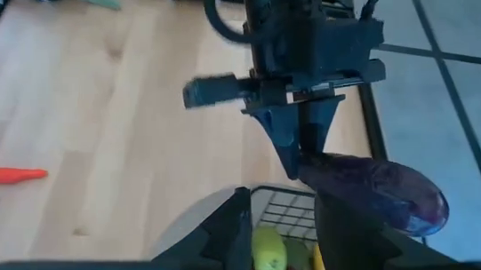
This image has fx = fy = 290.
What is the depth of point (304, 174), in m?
0.257
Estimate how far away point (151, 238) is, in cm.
41.2
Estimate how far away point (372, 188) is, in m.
0.194
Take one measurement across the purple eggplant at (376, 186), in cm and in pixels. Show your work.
Physical size ≈ 11.1 cm
Edges: (310, 155), (447, 219)
Size in the image = √((447 − 310)² + (219 − 155)²) = 151 px
